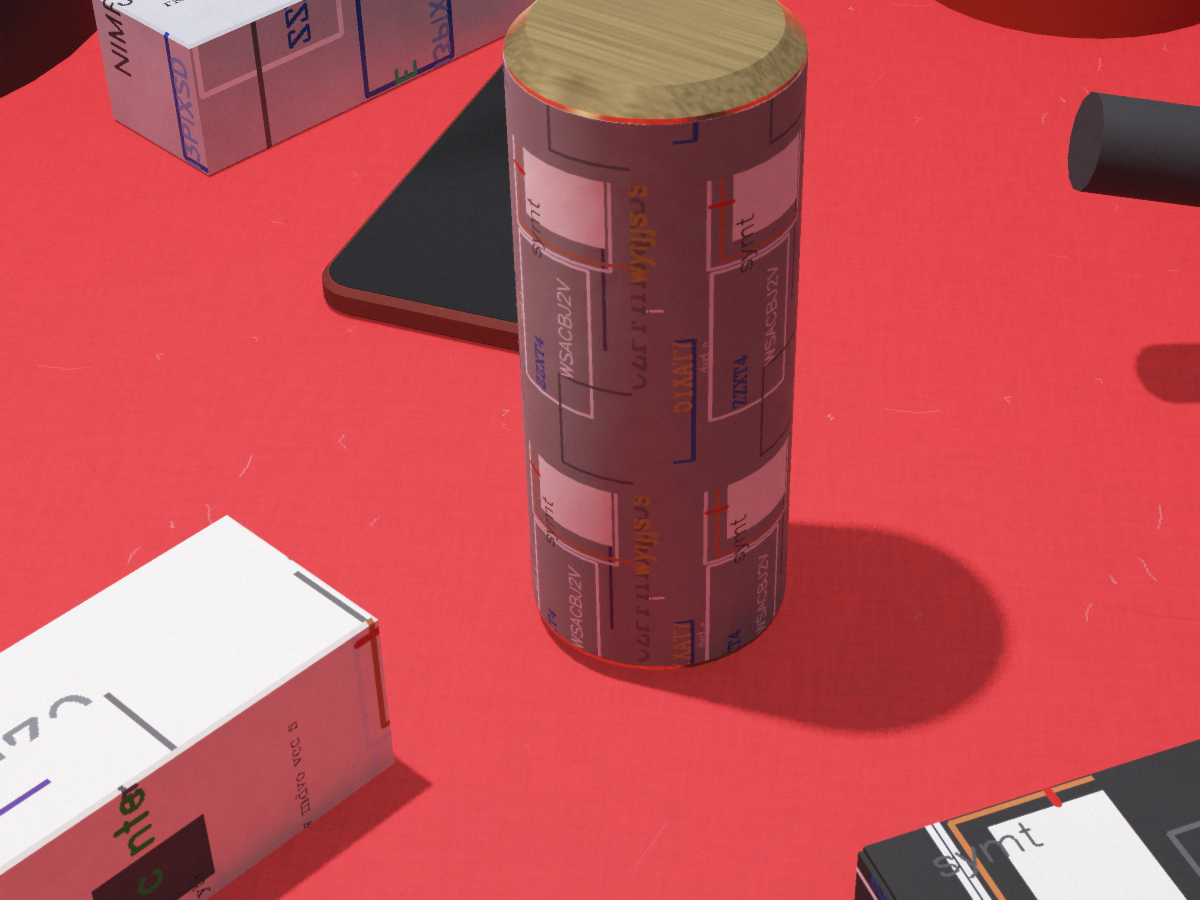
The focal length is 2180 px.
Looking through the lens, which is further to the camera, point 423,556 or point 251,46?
point 251,46

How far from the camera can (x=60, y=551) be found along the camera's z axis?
18.75 inches

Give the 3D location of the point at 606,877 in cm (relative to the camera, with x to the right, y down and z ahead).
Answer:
(0.1, 7.9, 40.1)

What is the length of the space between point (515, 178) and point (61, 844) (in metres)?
0.138

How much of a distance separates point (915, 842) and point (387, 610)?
0.431ft

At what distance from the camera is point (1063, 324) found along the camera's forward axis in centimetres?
53.5

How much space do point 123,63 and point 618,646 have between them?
26.0 centimetres

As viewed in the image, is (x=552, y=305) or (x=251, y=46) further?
(x=251, y=46)

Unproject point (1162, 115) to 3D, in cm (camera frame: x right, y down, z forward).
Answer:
(12.1, -7.2, 46.9)

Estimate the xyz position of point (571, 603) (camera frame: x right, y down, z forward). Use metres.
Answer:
(-0.006, 0.031, 0.436)

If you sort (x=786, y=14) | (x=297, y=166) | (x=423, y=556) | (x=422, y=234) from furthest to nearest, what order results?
1. (x=297, y=166)
2. (x=422, y=234)
3. (x=423, y=556)
4. (x=786, y=14)

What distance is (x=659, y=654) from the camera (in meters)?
0.435

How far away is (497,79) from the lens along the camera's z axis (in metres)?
0.620

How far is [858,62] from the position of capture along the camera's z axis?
2.100 ft

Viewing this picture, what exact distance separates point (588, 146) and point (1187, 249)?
24.7cm

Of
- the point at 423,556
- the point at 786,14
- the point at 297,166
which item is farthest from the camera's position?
the point at 297,166

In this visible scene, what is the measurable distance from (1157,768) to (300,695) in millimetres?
155

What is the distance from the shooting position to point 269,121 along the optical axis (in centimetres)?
60.4

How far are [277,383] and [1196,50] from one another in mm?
297

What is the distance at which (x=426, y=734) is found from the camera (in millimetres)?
431

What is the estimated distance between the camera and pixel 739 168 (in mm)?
369

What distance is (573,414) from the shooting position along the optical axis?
1.325ft

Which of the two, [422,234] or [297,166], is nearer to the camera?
[422,234]
